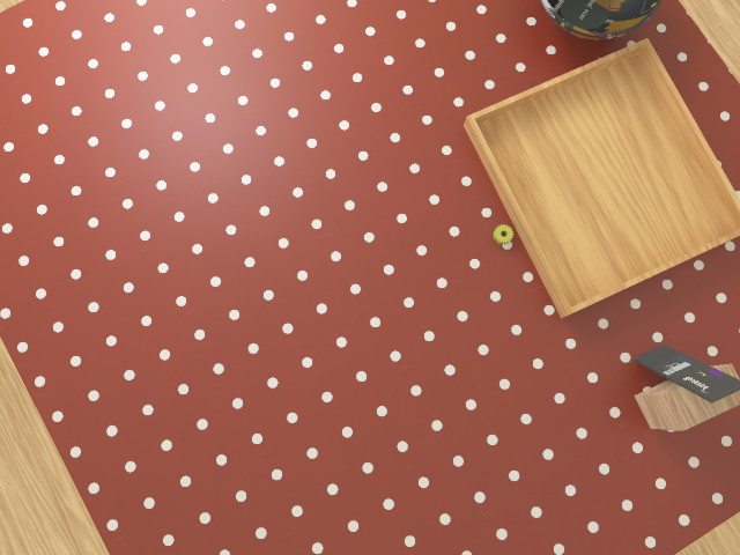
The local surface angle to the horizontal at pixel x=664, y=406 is 89°.
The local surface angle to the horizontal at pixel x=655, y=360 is 68°.
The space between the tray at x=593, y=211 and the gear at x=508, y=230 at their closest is 0.007 meters.
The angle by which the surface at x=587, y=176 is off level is 0°.
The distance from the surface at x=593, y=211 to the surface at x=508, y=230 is 0.110 meters.
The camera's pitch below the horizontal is 80°.
